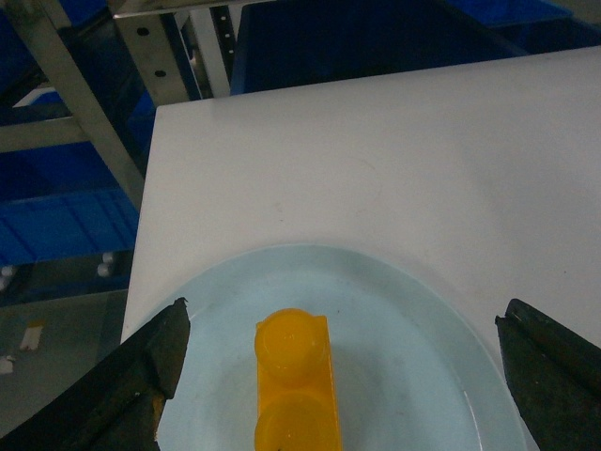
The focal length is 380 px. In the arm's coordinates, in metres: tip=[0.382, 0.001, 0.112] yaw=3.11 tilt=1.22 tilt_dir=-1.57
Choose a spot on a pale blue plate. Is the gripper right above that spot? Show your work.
Pale blue plate: at (395, 319)
Spot straight below the gripper: (346, 414)
Offset right in the picture ≈ 0.030 m
Offset up in the picture ≈ 0.044 m
Picture right, in the arm's axes = (cos(yaw), sin(yaw)) = (cos(3.11), sin(3.11)) = (-1.000, 0.032)
Picture up, in the arm's axes = (-sin(yaw), cos(yaw)) = (-0.032, -1.000)
Move = offset right · picture right + offset up · picture up = 0.030 · (-1.000, 0.032) + 0.044 · (-0.032, -1.000) = (-0.031, -0.043) m
Target = tip + move = (0.382, 0.001) + (-0.031, -0.043) = (0.351, -0.042) m
Length of the move = √((-0.031)² + (-0.043)²) = 0.053 m
Lined up (within 0.02 m)? 0.053 ≥ 0.02, so no
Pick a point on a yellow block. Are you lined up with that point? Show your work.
Yellow block: at (293, 381)
Spot straight below the gripper: (346, 414)
Offset right in the picture ≈ -0.018 m
Offset up in the picture ≈ -0.002 m
Picture right, in the arm's axes = (cos(yaw), sin(yaw)) = (cos(3.11), sin(3.11)) = (-1.000, 0.032)
Picture up, in the arm's axes = (-sin(yaw), cos(yaw)) = (-0.032, -1.000)
Move = offset right · picture right + offset up · picture up = -0.018 · (-1.000, 0.032) + (-0.002) · (-0.032, -1.000) = (0.018, 0.001) m
Target = tip + move = (0.382, 0.001) + (0.018, 0.001) = (0.400, 0.002) m
Length of the move = √(0.018² + 0.001²) = 0.018 m
Lined up (within 0.02 m)? 0.018 < 0.02, so yes
